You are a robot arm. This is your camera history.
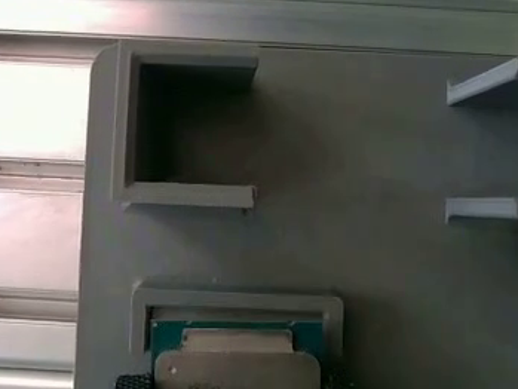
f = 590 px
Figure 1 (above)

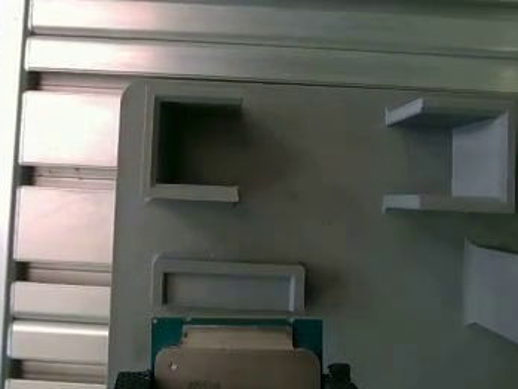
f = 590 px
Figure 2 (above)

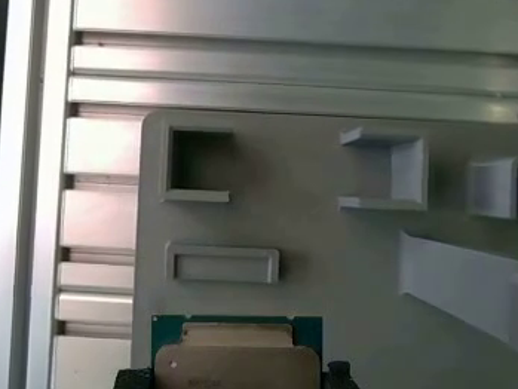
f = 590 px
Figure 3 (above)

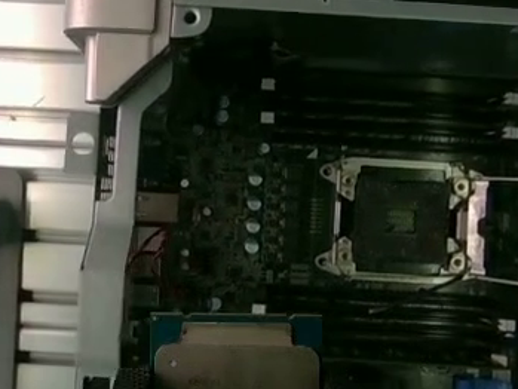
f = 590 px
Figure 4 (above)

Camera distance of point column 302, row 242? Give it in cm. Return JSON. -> {"answer_cm": 37.1}
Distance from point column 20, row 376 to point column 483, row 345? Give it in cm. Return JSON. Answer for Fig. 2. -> {"answer_cm": 18.9}
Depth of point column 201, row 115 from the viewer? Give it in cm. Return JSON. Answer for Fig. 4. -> {"answer_cm": 36.4}
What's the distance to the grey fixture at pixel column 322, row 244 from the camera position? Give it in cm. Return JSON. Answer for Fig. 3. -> {"answer_cm": 32.2}
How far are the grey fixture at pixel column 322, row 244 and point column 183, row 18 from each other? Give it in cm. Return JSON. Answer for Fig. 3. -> {"answer_cm": 14.5}
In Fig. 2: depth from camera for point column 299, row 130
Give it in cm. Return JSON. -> {"answer_cm": 24.0}
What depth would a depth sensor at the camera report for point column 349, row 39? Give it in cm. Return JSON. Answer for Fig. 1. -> {"answer_cm": 18.5}
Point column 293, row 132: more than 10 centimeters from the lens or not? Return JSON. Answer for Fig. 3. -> {"answer": true}
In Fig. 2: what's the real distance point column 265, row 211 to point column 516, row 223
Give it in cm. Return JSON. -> {"answer_cm": 10.2}
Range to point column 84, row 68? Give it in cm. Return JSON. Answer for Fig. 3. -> {"answer_cm": 31.7}
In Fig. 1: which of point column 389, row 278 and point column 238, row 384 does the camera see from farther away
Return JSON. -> {"answer": "point column 389, row 278"}
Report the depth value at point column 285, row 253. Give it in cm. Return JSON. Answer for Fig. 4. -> {"answer_cm": 36.7}
